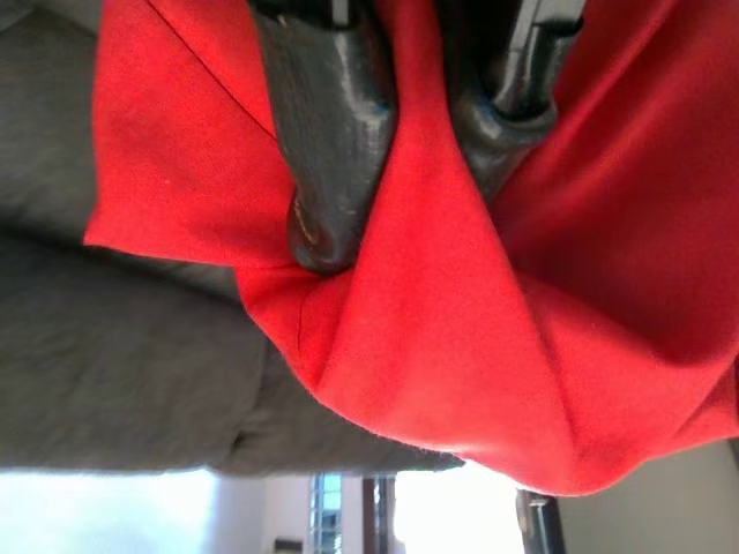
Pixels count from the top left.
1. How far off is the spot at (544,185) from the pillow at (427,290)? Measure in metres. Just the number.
0.038
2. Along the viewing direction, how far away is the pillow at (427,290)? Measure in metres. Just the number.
0.060
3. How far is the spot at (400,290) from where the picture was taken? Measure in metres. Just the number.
0.060
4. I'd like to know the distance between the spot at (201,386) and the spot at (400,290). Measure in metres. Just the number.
0.546
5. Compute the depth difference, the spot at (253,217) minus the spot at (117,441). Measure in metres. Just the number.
-0.378
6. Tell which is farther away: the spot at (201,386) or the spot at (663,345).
spot at (201,386)
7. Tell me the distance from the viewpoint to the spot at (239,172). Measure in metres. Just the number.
0.096
